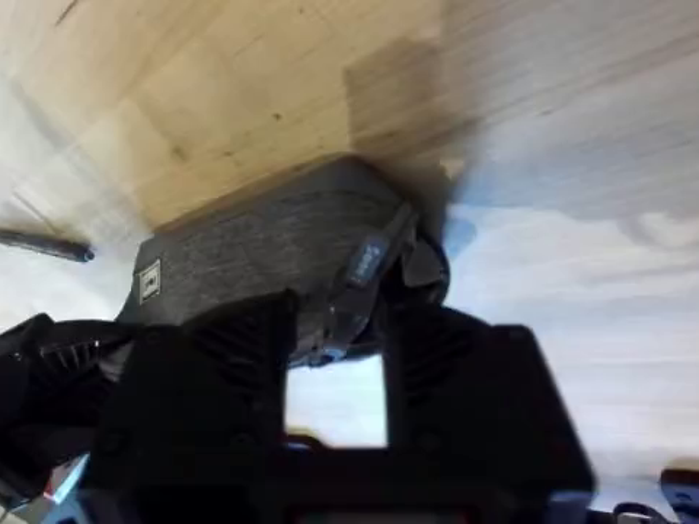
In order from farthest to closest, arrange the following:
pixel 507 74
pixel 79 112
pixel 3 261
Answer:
pixel 3 261
pixel 79 112
pixel 507 74

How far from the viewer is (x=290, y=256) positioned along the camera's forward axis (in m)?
0.23

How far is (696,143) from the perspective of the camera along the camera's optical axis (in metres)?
0.18

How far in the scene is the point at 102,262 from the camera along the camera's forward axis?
43.5 centimetres

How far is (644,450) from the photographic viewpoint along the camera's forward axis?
320 mm

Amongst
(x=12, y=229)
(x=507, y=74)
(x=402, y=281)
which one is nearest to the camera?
(x=507, y=74)

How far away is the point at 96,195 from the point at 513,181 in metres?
0.28

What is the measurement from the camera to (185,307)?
0.28m

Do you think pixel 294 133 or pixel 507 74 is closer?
pixel 507 74

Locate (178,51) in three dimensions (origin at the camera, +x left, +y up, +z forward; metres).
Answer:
(0.079, 0.097, 0.240)

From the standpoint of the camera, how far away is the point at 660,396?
28.0 centimetres

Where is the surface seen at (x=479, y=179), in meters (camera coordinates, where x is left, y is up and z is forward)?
(-0.055, 0.035, 0.227)

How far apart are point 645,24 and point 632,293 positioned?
12.0 centimetres

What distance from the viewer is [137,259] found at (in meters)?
0.35

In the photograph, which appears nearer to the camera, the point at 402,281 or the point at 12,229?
the point at 402,281

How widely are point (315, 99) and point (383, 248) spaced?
0.07 metres

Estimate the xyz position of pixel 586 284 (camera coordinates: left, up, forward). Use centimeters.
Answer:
(-10.7, -1.0, 24.5)

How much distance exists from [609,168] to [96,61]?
0.24m

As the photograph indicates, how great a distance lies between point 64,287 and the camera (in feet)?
1.68

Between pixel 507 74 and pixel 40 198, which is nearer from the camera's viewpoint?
pixel 507 74

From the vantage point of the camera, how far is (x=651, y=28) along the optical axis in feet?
0.53

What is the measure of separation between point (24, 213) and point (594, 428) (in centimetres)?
45.1

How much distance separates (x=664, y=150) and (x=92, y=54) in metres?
0.26
